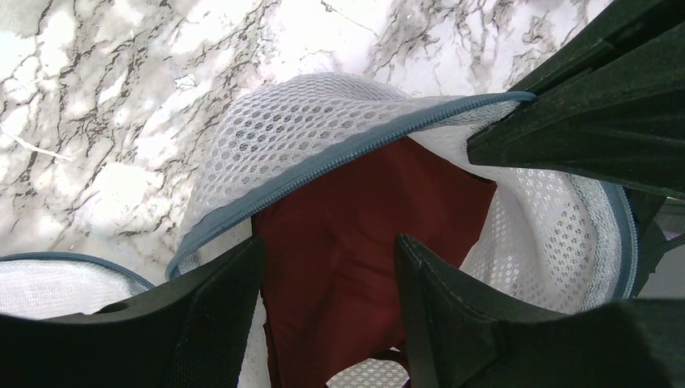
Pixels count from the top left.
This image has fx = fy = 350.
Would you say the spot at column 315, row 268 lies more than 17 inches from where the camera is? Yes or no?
No
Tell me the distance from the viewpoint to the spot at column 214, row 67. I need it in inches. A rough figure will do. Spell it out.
Eight inches
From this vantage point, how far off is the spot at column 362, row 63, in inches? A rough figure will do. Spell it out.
Nine inches
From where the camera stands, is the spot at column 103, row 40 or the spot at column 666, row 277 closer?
The spot at column 103, row 40
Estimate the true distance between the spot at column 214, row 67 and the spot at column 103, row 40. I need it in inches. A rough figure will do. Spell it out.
Two inches
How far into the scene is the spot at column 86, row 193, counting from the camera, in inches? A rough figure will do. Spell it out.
Seven inches
